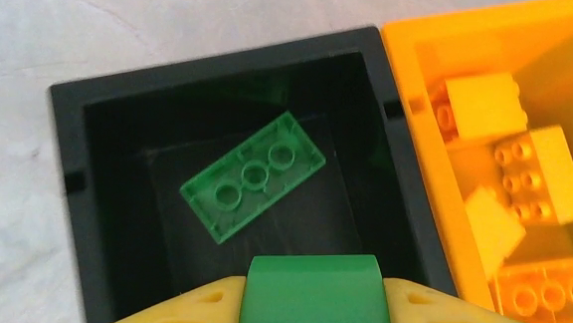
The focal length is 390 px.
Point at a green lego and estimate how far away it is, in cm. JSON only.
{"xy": [275, 160], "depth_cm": 19.3}
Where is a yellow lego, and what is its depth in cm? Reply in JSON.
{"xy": [540, 179], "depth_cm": 19.9}
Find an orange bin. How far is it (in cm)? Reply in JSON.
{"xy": [567, 47], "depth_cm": 19.4}
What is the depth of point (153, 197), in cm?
19.8
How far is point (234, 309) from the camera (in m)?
0.071
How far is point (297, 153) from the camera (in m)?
0.196
